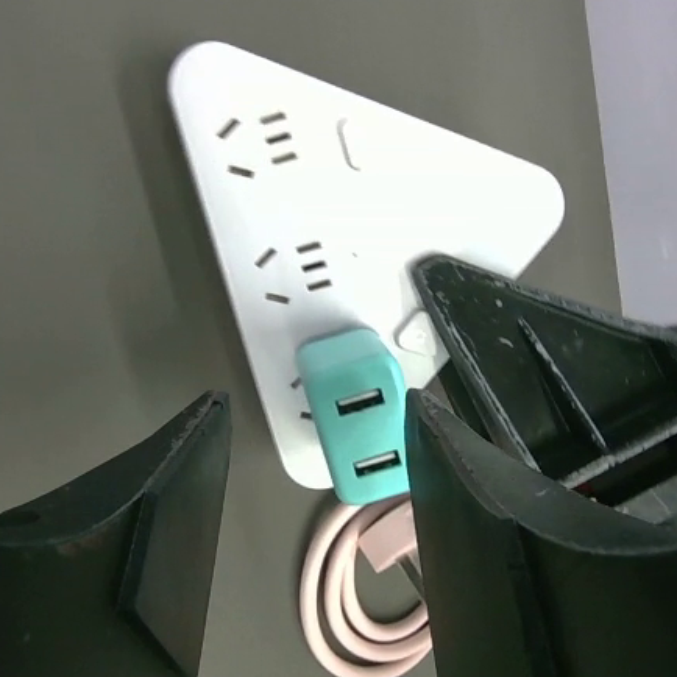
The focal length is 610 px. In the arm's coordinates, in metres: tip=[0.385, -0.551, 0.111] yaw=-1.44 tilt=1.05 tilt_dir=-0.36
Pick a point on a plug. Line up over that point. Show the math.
Plug: at (351, 373)
Going straight down, the gripper lands at: (167, 382)
Gap right in the image ≈ 0.027 m
Gap up in the image ≈ 0.006 m
Image right, in the arm's axes = (cos(yaw), sin(yaw)) = (cos(-1.44), sin(-1.44)) = (0.130, -0.991)
Image up, in the arm's axes = (-sin(yaw), cos(yaw)) = (0.991, 0.130)
Move = gap right × image right + gap up × image up = 0.027 × (0.130, -0.991) + 0.006 × (0.991, 0.130) = (0.009, -0.026) m
Goal = tip + move = (0.385, -0.551) + (0.009, -0.026) = (0.394, -0.577) m
Length of the move = √(0.009² + (-0.026)²) = 0.028 m
Lined up to begin with (within 0.02 m)? 0.028 ≥ 0.02, so no
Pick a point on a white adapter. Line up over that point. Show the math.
White adapter: at (329, 189)
Going straight down, the gripper lands at: (167, 382)
Gap right in the image ≈ 0.027 m
Gap up in the image ≈ 0.061 m
Image right, in the arm's axes = (cos(yaw), sin(yaw)) = (cos(-1.44), sin(-1.44)) = (0.130, -0.991)
Image up, in the arm's axes = (-sin(yaw), cos(yaw)) = (0.991, 0.130)
Move = gap right × image right + gap up × image up = 0.027 × (0.130, -0.991) + 0.061 × (0.991, 0.130) = (0.064, -0.019) m
Goal = tip + move = (0.385, -0.551) + (0.064, -0.019) = (0.449, -0.570) m
Length of the move = √(0.064² + (-0.019)²) = 0.067 m
Lined up to begin with (within 0.02 m)? 0.067 ≥ 0.02, so no
